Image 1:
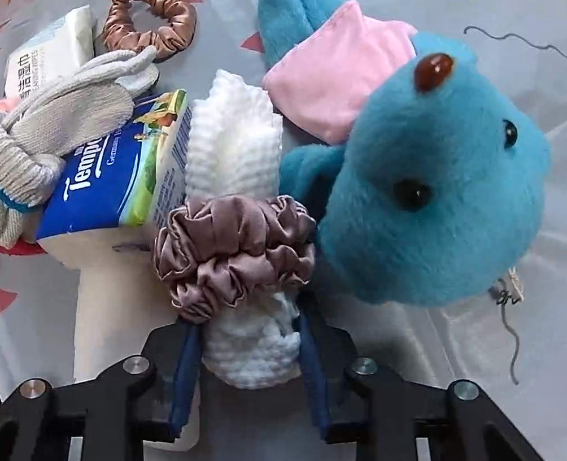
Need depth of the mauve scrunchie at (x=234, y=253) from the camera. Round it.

0.10 m

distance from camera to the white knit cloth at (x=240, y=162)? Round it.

0.11 m

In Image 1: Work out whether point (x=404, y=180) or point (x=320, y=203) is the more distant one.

Point (x=320, y=203)

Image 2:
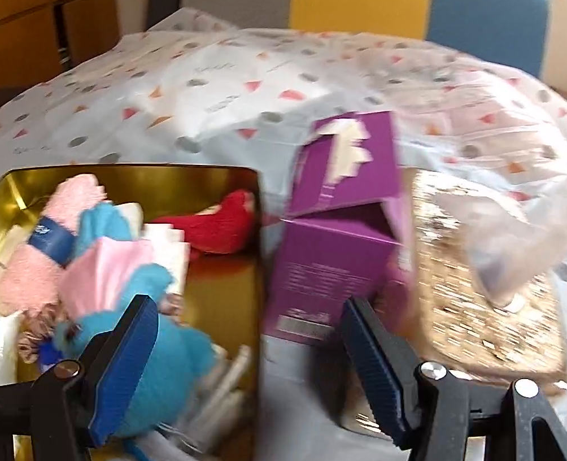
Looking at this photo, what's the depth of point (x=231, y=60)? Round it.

0.56 m

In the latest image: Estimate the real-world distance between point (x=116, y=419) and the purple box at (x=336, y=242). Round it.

0.12 m

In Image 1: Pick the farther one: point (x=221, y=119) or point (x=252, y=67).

Point (x=252, y=67)

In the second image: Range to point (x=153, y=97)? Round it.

0.50 m

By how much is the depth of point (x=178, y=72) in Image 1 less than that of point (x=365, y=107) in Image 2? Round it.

0.41 m

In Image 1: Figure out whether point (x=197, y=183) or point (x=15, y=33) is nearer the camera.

Point (x=197, y=183)

